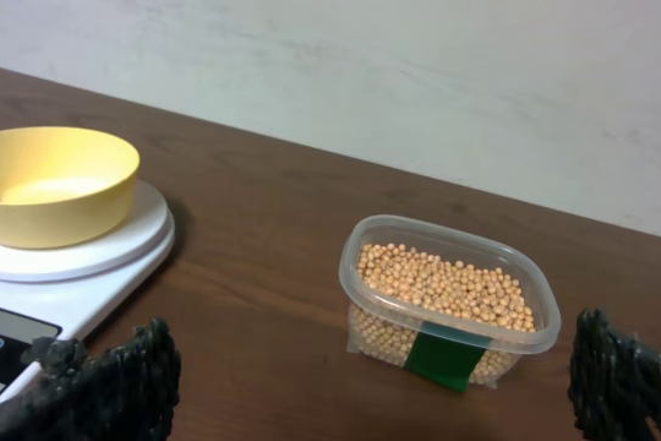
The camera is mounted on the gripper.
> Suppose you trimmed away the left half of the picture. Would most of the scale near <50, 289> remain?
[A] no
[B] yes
[A]
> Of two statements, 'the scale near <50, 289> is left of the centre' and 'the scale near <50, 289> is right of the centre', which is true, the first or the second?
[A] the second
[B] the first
[B]
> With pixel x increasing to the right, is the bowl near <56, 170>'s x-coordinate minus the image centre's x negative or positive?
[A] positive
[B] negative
[B]
